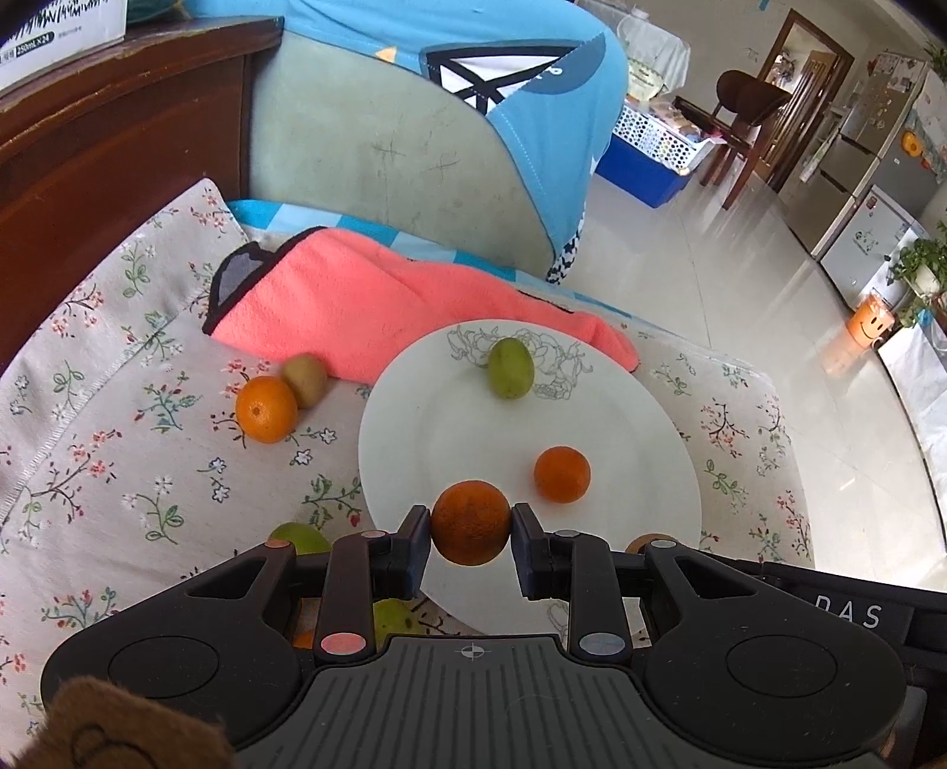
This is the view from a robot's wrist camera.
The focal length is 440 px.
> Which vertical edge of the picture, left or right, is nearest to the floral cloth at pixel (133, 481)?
left
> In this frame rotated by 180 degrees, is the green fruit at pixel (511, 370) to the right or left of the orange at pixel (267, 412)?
left
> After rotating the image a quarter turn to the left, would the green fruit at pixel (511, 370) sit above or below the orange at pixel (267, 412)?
above
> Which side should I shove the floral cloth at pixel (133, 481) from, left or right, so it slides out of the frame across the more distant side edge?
left
